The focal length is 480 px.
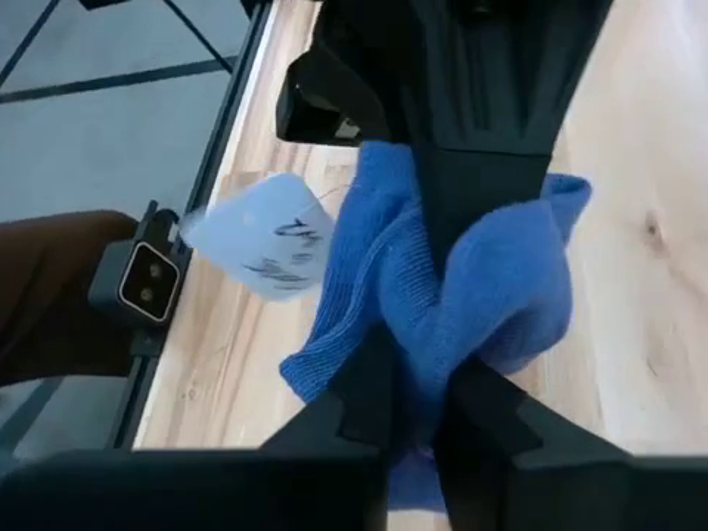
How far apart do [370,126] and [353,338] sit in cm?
5.7

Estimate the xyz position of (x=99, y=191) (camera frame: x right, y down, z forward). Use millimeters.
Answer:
(-879, -257, 1660)

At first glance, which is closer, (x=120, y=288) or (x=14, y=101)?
(x=120, y=288)

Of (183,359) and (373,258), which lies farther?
(183,359)

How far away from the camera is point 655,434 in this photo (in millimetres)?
226

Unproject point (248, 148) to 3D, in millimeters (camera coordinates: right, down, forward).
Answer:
(-90, -100, 411)

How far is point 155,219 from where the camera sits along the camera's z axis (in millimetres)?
346

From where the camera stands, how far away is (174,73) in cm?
189.2

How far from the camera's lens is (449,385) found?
82mm

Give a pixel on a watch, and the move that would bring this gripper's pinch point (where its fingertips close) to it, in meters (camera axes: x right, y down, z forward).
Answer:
[146, 283], offset (-0.150, -0.007, 0.208)

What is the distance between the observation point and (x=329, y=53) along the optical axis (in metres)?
0.122

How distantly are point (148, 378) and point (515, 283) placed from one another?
295mm

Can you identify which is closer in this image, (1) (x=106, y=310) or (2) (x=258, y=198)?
(2) (x=258, y=198)

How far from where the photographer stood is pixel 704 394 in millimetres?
229

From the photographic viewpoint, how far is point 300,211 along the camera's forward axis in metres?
0.136

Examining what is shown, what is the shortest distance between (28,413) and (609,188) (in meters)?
1.389

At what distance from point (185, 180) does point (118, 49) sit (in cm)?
99.0

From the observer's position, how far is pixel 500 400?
71mm
